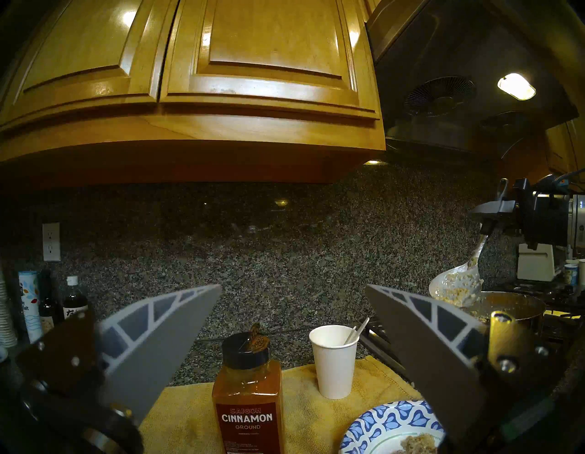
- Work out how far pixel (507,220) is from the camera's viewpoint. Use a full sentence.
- The range from the camera to pixel (507,220) is 28.1 cm.
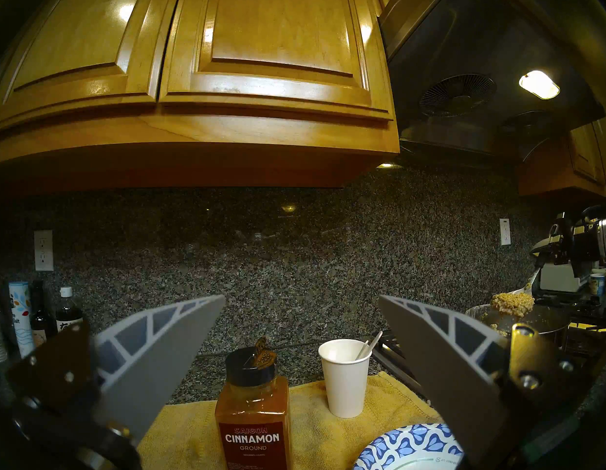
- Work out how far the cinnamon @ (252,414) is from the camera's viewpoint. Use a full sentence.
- The range from the camera to the cinnamon @ (252,414) is 21.2 cm.
